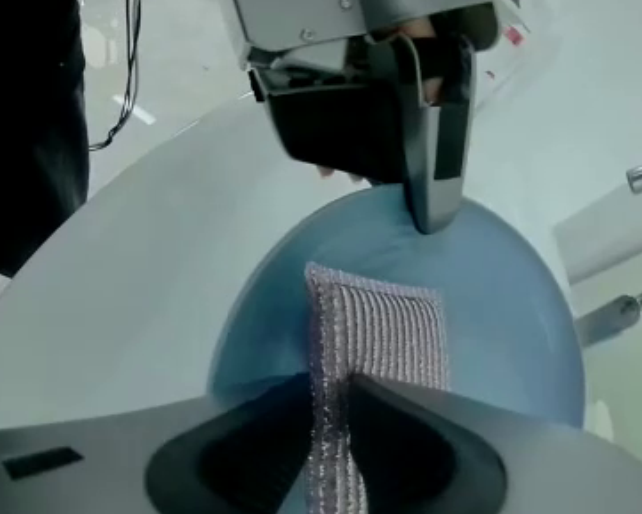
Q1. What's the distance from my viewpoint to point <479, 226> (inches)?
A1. Roughly 6.4 inches from the viewpoint.

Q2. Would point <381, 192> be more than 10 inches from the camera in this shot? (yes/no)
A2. No.

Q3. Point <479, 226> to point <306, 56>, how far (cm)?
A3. ~14.6 centimetres

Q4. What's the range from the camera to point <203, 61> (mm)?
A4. Roughly 1389 millimetres from the viewpoint.

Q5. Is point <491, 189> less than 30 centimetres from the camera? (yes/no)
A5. No.

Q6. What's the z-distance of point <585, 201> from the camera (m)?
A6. About 0.354 metres from the camera.

